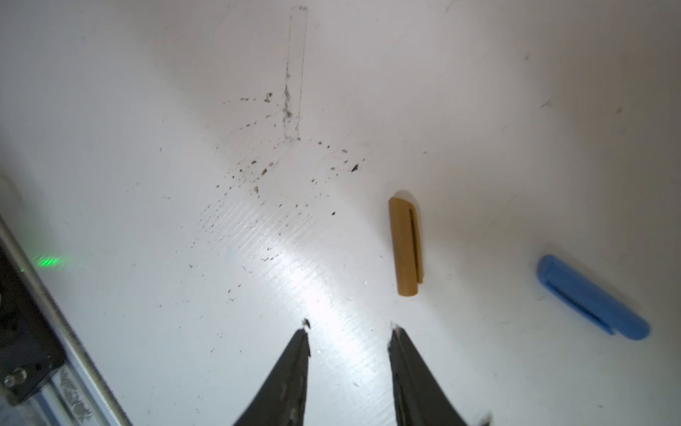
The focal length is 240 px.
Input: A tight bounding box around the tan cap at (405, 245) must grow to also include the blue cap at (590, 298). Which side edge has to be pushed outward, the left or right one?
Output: right
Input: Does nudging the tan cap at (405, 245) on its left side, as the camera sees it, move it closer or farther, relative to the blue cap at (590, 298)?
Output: closer
